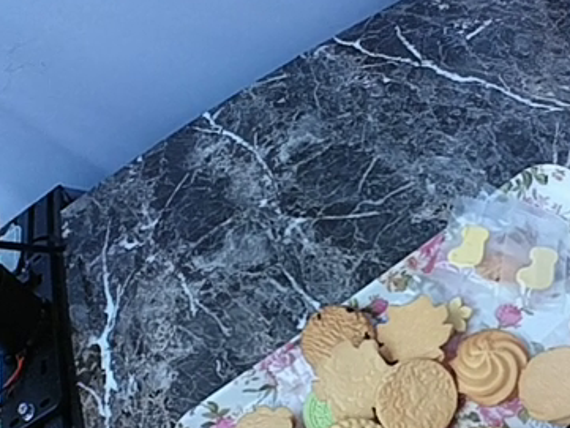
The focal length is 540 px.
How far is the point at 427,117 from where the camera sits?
0.416 m

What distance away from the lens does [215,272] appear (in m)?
0.395

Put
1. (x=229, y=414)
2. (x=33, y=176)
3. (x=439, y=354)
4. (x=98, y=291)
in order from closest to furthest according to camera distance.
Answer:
(x=439, y=354) → (x=229, y=414) → (x=98, y=291) → (x=33, y=176)

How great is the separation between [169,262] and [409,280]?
20.0 cm

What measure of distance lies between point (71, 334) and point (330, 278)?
0.742ft

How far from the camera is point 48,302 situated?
1.440 ft

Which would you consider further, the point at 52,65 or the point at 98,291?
the point at 52,65

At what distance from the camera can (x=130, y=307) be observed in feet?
1.343

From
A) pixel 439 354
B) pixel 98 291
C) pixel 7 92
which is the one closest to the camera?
pixel 439 354

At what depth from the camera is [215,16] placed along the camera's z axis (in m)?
0.560

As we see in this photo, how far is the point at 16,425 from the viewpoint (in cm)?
36.2

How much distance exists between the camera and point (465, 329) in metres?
0.274

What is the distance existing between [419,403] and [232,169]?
0.287 meters

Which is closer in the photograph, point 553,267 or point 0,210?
point 553,267

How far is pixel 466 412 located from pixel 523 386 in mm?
33

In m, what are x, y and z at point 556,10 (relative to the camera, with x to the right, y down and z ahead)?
(0.256, -0.200, 0.449)

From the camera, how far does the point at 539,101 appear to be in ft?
1.237

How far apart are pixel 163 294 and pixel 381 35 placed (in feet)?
1.112

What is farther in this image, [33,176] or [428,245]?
[33,176]

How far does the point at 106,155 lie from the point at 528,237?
47.2 cm

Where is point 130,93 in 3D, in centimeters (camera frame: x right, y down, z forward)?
(-17.2, -13.2, 57.3)

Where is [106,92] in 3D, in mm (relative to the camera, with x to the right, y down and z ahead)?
(-196, -132, 562)

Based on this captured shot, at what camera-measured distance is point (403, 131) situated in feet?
1.362
